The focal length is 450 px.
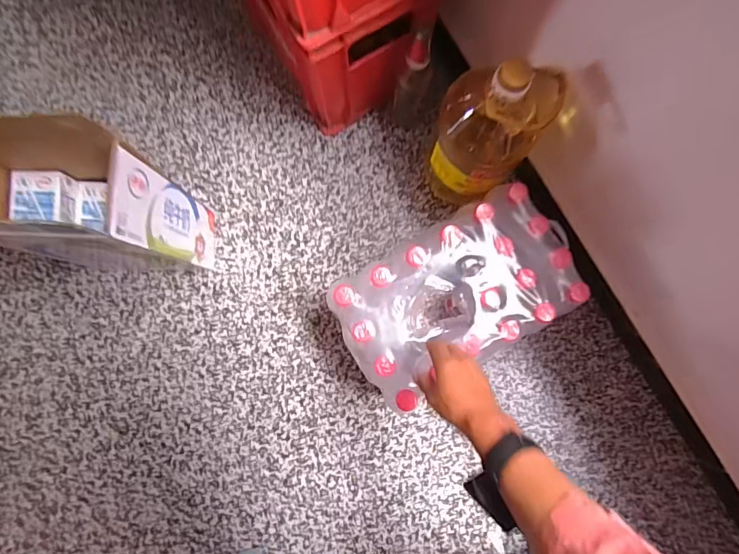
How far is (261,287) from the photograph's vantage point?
0.891m

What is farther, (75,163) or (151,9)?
(151,9)

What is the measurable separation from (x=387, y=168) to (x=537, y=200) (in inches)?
11.87

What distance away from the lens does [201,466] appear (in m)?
0.855

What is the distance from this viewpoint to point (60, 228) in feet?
1.748

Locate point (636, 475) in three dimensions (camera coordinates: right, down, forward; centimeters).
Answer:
(52.1, 38.7, 82.0)

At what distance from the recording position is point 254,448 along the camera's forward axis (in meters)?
0.856

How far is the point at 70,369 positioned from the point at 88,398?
65 mm

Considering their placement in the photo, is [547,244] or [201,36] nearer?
[547,244]

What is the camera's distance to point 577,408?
84.0 cm

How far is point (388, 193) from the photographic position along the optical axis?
90.1 centimetres

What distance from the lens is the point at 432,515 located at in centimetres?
83.1

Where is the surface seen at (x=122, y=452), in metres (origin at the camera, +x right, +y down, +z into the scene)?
(-0.467, 0.337, 0.864)

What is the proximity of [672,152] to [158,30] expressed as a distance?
0.949 meters

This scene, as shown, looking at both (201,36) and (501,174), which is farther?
(201,36)

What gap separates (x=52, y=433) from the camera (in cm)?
87.0

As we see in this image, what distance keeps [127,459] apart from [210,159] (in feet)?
1.963

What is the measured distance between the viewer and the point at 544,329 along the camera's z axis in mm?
858

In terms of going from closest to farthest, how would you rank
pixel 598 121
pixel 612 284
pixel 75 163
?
pixel 598 121
pixel 75 163
pixel 612 284

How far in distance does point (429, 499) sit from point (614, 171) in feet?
2.178

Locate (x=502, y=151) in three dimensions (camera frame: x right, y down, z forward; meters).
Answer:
(0.201, -0.186, 0.670)

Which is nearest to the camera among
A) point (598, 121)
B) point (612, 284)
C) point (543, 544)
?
point (543, 544)

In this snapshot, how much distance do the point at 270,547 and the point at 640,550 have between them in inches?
28.90
